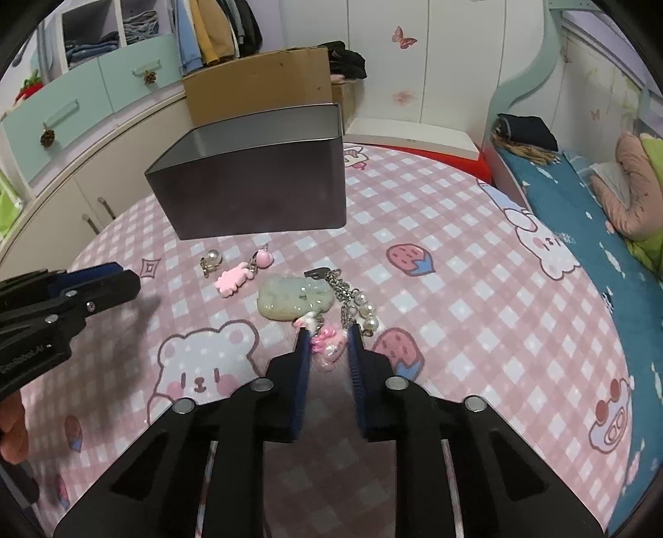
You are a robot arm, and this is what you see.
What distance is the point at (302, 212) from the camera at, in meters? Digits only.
0.172
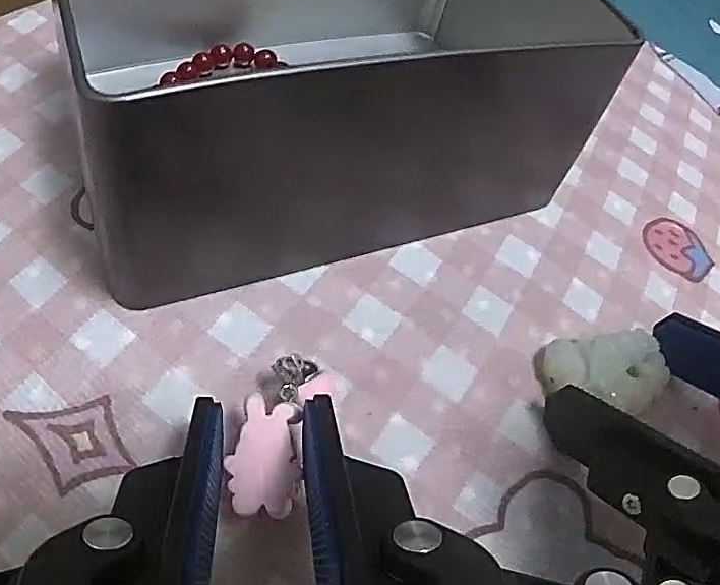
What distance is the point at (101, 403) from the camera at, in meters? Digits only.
0.136
